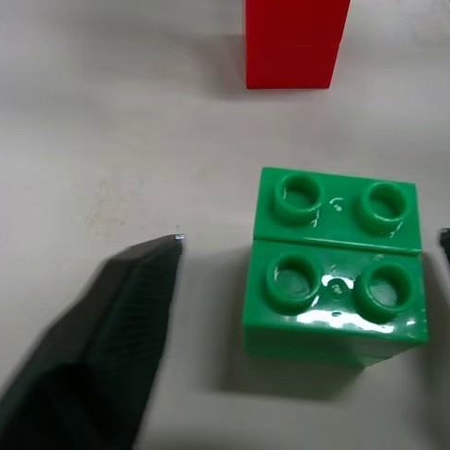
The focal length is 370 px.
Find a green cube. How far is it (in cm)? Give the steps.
Position in the image: (337, 271)
Edges: (251, 261), (424, 281)
Size in pixels = √((424 − 251)² + (281 − 261)²) = 174 px
Actual size ≈ 3.5 cm
Distance from the camera = focal length × actual size / size in pixels = 370 × 3.5 / 174 = 7.4 cm
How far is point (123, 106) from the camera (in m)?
0.126
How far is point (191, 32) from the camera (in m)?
0.145
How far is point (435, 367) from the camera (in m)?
0.093
